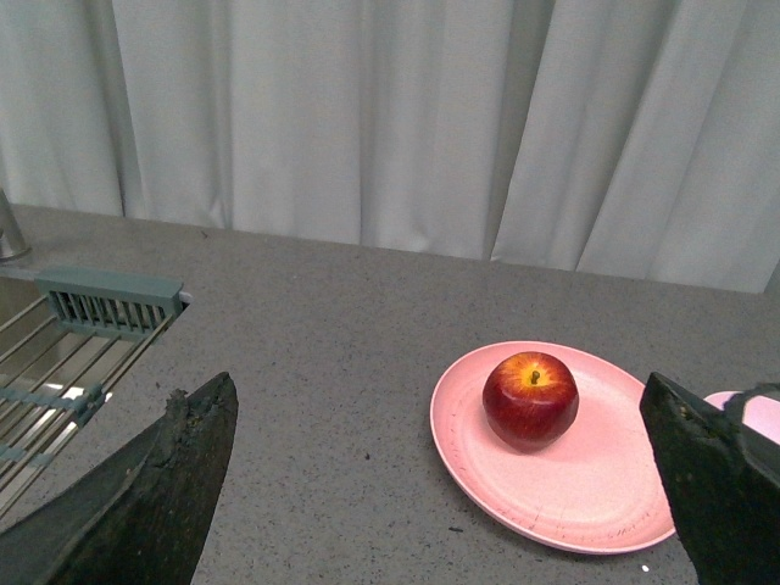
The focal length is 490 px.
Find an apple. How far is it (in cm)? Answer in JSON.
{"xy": [529, 393], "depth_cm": 40.1}
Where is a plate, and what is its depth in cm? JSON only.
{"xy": [586, 494], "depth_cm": 39.9}
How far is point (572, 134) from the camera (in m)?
0.610
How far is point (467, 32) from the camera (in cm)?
56.9
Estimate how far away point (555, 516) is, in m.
0.383
